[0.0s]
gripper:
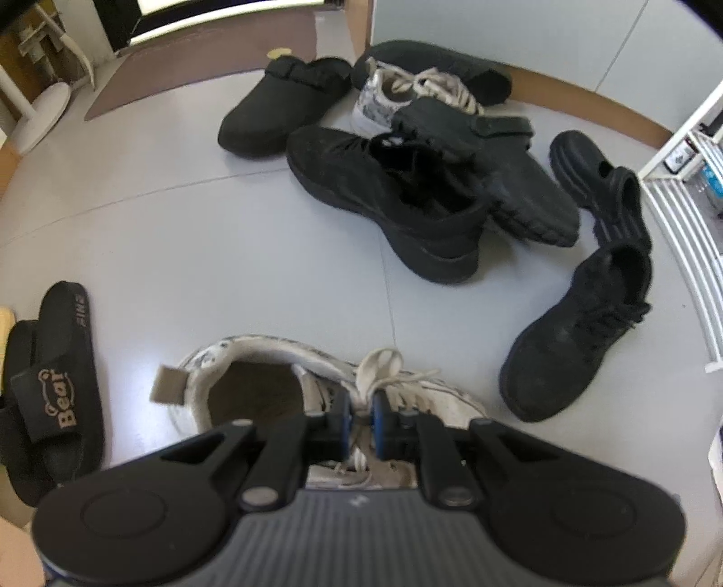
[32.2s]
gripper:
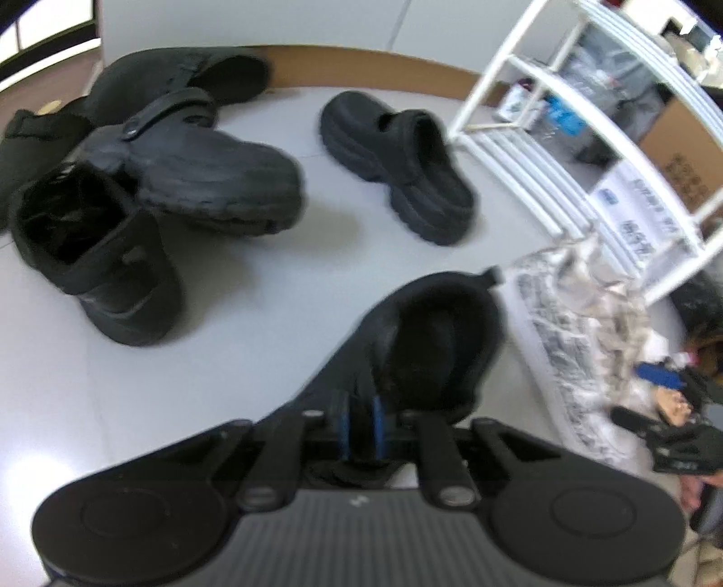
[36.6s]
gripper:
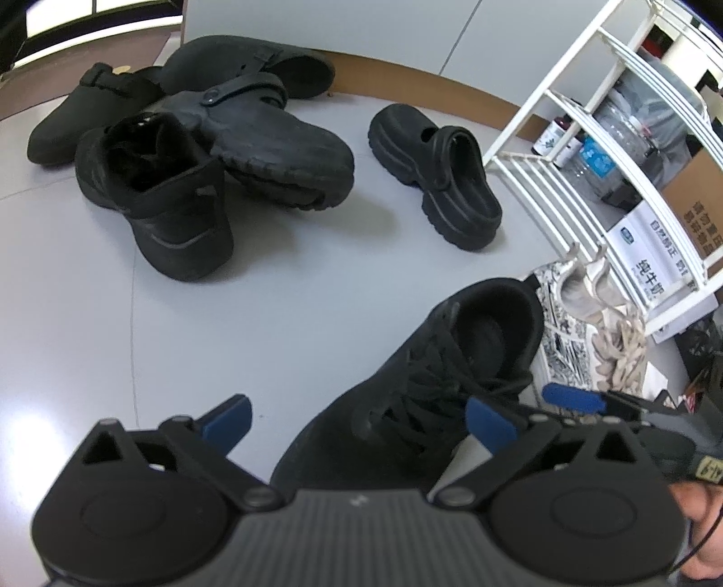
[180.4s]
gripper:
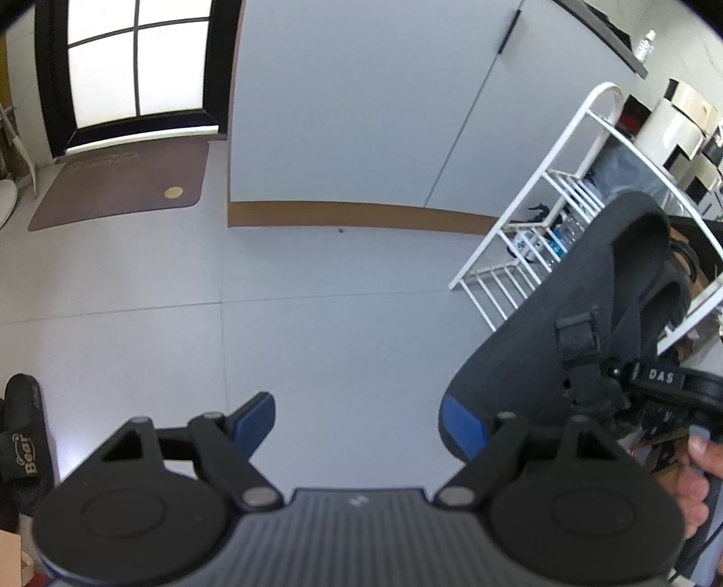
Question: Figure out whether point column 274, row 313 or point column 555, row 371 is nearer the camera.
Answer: Point column 555, row 371.

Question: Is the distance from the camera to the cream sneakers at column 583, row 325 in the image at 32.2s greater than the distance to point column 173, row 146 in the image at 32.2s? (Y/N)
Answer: Y.

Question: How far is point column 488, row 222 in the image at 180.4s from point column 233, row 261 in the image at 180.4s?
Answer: ~29.7 inches.

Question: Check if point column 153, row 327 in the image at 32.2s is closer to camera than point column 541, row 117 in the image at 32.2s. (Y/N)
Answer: Y.

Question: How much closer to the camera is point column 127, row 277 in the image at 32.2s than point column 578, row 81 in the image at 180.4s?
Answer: 13.7 inches.

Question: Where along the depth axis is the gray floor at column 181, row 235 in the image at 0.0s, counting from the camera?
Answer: ~15.6 inches.

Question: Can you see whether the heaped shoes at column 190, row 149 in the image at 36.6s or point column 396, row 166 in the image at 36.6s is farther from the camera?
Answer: Point column 396, row 166 in the image at 36.6s.

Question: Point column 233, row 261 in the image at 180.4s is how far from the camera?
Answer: ~27.6 inches.

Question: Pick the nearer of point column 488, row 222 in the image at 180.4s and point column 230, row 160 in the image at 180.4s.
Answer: Point column 230, row 160 in the image at 180.4s.

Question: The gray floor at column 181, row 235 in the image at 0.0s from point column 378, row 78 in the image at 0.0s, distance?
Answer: ~13.4 inches.

